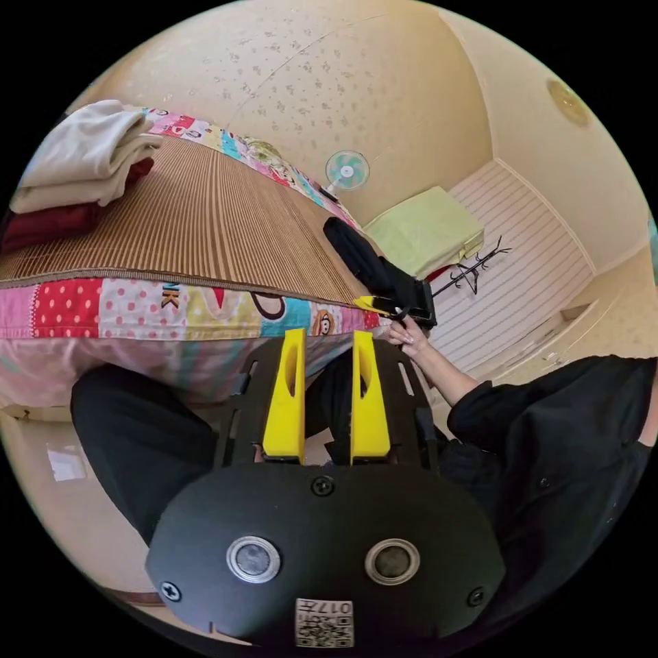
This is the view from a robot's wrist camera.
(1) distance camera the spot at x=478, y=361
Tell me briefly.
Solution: 1.82 m from the camera.
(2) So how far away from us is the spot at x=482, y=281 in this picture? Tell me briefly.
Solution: Roughly 1.74 m from the viewpoint.
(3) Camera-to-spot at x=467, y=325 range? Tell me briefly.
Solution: It's 1.89 m away.
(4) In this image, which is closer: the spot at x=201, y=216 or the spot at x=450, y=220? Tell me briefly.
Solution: The spot at x=201, y=216, it seems.
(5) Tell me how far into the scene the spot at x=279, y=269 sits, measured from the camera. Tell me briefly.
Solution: Its depth is about 0.36 m.
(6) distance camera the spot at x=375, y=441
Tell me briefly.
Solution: 0.06 m or so.
